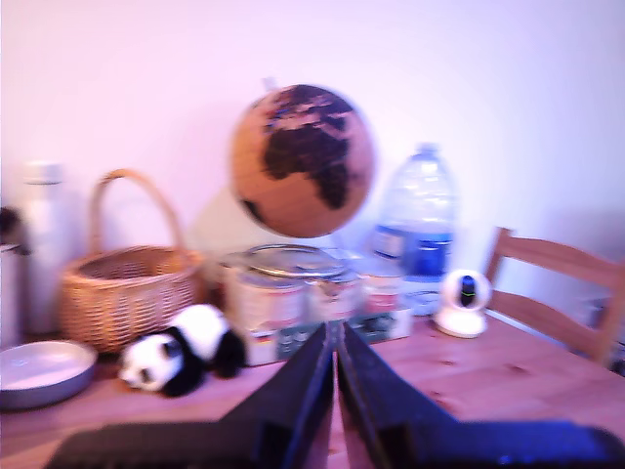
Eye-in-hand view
Operator: Tell me the depth offset from the chair @ (559, 256) to the spot at (557, 168). In centimeters, please.
Robot: about 22.3 centimetres
Operator: Tell me the depth offset from the spot at (237, 154) to the spot at (489, 154). In centimeters, please.
Robot: about 37.8 centimetres
Operator: Tell me the depth offset from the spot at (129, 306) to the spot at (485, 110). In centimeters, please.
Robot: about 38.3 centimetres
Operator: I'm wondering how far the spot at (129, 306) is from the chair @ (559, 256). In centimeters, please.
Robot: about 82.5 centimetres
Operator: Looking at this photo, what's the depth of the spot at (562, 176)? In centimeters, please.
Robot: about 116.3 centimetres
Operator: Tell me if the spot at (485, 186) is nearer to the camera than 200 centimetres. Reply YES or NO.
Robot: YES
Operator: What's the spatial distance between the spot at (557, 168) and the spot at (485, 110)? In centimeters, please.
Robot: about 29.6 centimetres
